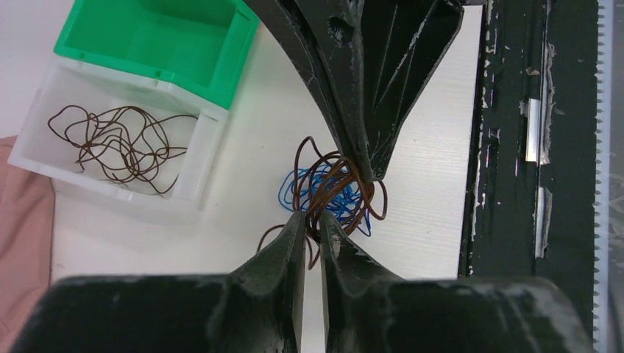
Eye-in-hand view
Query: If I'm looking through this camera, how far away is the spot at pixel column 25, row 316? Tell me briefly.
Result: 0.350 metres, roughly.
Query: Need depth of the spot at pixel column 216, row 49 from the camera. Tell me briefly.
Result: Around 0.392 metres.
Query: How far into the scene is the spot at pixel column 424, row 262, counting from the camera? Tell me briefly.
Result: Estimated at 0.327 metres.
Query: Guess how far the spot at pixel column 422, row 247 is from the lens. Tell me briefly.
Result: Close to 0.330 metres.
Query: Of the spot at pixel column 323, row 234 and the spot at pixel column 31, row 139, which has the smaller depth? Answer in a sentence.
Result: The spot at pixel column 323, row 234 is closer.
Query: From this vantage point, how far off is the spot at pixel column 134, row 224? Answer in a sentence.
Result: It's about 0.369 metres away.
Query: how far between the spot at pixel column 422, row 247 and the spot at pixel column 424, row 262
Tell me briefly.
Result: About 0.016 metres.
